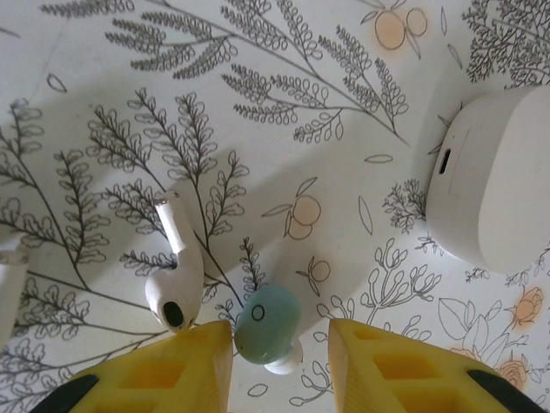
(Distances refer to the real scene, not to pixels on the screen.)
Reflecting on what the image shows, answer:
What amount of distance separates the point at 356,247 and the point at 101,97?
83mm

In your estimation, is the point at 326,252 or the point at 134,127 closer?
the point at 134,127

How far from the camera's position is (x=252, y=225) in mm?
95

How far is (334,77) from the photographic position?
9.8 centimetres

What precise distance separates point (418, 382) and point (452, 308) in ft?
0.292

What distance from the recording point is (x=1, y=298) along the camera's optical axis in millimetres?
74

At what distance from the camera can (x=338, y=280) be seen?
110 millimetres

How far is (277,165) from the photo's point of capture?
9.5 centimetres

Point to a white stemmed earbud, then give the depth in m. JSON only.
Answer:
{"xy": [174, 281], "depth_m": 0.085}

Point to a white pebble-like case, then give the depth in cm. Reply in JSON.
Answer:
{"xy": [496, 186], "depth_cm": 9.7}

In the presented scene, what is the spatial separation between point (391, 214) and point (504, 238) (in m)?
0.033

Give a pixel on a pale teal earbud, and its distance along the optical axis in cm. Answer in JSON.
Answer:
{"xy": [267, 322], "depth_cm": 8.8}

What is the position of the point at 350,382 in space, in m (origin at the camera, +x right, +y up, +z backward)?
(0.016, -0.037, -0.070)

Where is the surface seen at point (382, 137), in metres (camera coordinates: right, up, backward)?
(0.034, 0.022, -0.108)

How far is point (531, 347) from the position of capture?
0.162 meters

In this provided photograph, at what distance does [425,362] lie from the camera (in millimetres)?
68

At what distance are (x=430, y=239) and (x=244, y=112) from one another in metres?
0.082

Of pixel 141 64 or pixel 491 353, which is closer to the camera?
pixel 141 64

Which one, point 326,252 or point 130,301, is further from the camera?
point 326,252

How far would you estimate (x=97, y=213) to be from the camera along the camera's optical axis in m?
0.080
